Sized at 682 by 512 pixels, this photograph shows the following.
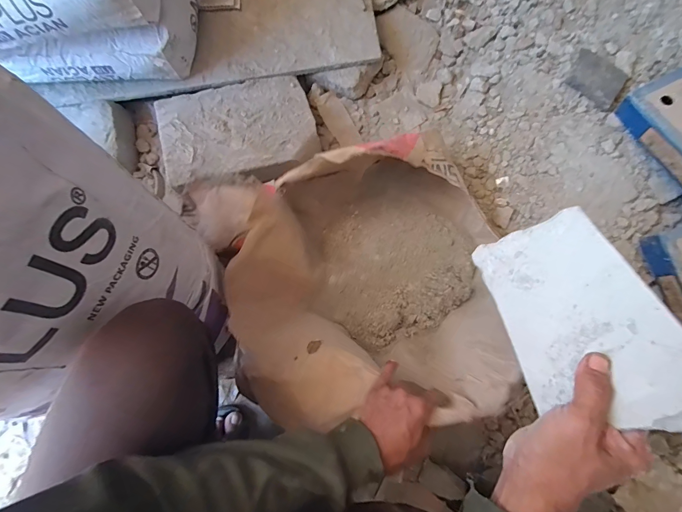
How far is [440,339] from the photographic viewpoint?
56.8cm

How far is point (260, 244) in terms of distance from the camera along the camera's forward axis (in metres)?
0.59

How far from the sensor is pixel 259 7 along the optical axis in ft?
2.39

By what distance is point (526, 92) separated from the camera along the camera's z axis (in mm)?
761

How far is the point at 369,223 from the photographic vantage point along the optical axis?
694 mm

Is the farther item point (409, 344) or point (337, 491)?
point (409, 344)

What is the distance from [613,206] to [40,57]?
3.743 feet

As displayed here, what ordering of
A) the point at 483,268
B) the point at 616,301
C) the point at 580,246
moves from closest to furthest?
the point at 616,301, the point at 580,246, the point at 483,268

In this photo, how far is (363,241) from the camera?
684 millimetres

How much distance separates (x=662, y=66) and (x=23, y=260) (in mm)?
1164

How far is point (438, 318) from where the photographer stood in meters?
0.61

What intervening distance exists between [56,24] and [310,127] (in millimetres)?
431

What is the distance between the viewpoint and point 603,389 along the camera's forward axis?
252 mm

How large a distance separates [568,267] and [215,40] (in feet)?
2.54

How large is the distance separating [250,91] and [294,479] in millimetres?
717

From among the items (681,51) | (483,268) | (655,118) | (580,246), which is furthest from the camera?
(681,51)

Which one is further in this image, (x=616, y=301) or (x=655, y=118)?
(x=655, y=118)

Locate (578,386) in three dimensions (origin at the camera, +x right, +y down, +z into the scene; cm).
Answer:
(18.5, 10.1, 25.7)

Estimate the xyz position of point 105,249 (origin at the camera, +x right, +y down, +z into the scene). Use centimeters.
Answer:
(-24.4, -0.7, 35.5)

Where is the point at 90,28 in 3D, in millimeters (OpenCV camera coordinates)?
(-402, -364, 555)

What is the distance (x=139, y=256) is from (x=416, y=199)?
54.1 cm

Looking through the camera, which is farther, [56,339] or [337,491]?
[56,339]

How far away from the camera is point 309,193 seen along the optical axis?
2.085 ft
